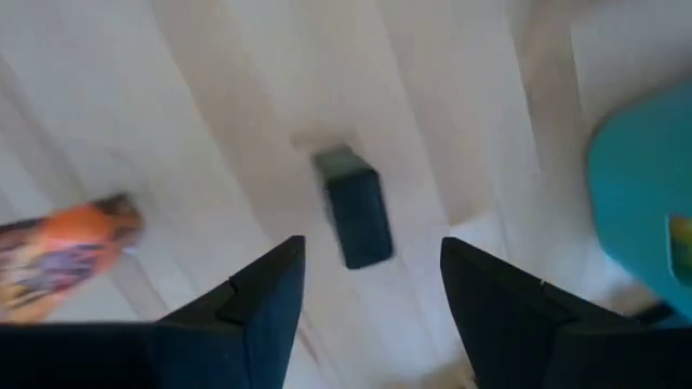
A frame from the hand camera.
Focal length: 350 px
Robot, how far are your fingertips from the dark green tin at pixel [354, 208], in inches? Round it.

3 inches

